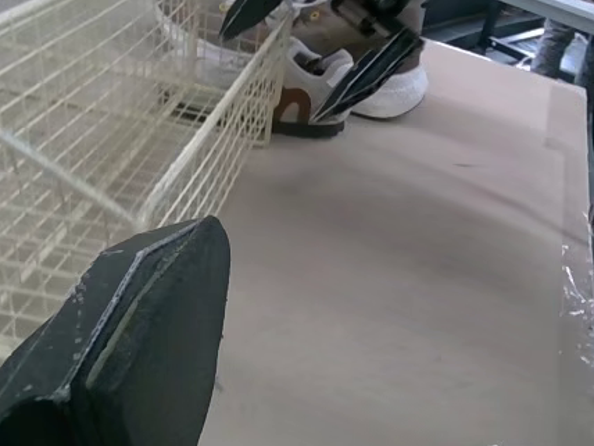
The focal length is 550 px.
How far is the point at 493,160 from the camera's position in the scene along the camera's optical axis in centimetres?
46.3

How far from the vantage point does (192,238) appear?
0.085m

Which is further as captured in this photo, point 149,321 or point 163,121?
point 163,121

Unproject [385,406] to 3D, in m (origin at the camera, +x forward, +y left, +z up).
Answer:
(0.253, -0.041, -0.084)

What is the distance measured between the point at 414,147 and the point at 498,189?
0.080 meters

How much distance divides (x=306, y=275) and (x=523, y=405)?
0.132 meters

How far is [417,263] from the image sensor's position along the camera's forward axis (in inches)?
13.34

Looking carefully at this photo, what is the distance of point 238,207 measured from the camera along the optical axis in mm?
357

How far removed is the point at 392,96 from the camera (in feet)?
1.596

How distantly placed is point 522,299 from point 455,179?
0.429 feet

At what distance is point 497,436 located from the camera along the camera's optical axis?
247 millimetres

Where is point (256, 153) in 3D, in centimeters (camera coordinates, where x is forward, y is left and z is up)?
(41.2, 2.9, 5.2)

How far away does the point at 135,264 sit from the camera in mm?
75

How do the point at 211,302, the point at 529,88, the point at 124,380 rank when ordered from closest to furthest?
the point at 124,380 < the point at 211,302 < the point at 529,88

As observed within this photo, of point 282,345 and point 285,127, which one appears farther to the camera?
point 285,127

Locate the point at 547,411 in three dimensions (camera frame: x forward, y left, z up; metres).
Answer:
(0.261, -0.123, -0.093)

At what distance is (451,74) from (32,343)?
61.7cm

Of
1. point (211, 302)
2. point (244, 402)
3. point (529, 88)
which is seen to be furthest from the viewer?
point (529, 88)

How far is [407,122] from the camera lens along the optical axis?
0.497 metres

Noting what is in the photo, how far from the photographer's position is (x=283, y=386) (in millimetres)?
255

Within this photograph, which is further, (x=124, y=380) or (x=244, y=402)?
(x=244, y=402)

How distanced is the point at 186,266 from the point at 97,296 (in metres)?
0.013

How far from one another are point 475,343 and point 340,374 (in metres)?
0.080
